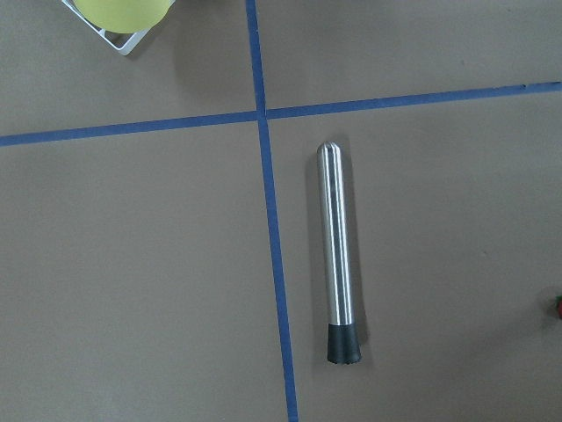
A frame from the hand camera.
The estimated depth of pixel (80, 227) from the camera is 402 mm.
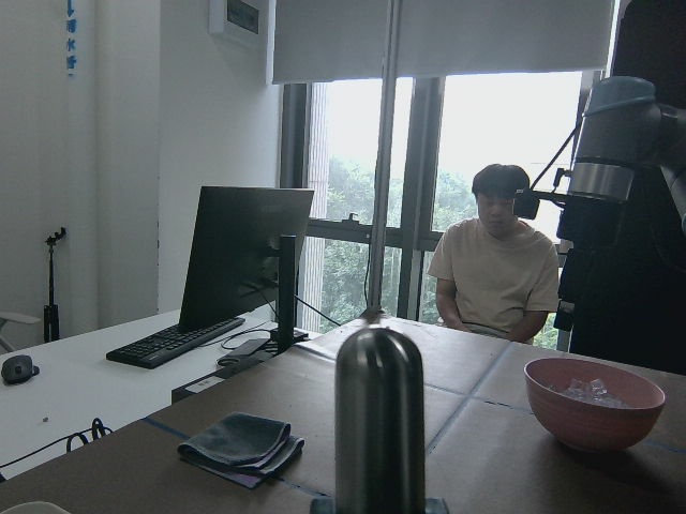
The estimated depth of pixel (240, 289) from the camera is 1214 mm.
